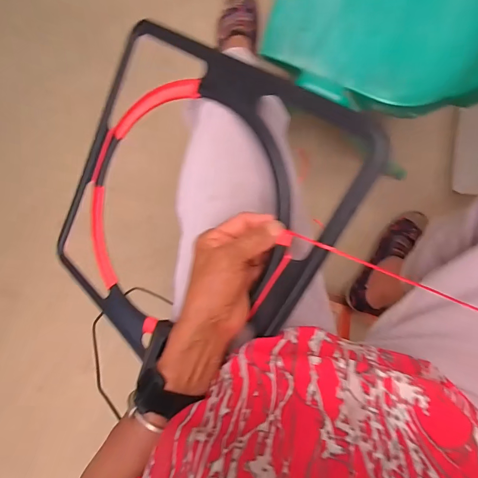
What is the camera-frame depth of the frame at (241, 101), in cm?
37.1
